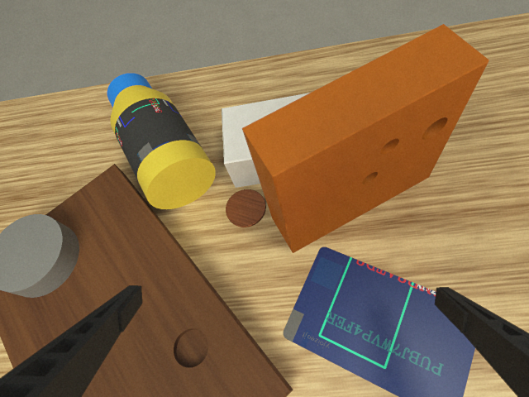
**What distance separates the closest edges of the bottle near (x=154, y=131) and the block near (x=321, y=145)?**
42 mm.

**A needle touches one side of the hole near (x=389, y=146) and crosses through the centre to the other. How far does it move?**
9 mm.

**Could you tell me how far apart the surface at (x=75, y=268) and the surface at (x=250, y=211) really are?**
105 mm.

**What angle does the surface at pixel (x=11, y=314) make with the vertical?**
90°.

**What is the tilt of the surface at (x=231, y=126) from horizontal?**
0°.

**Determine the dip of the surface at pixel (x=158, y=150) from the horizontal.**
2°.

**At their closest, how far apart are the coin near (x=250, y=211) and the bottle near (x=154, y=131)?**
14 mm.

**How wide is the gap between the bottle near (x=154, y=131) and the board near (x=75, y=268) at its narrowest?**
4 mm.

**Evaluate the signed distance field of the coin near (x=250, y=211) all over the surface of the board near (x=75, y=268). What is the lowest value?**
32 mm.

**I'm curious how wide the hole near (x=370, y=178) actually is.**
9 mm.

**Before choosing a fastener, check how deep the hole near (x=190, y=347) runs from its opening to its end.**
4 mm.

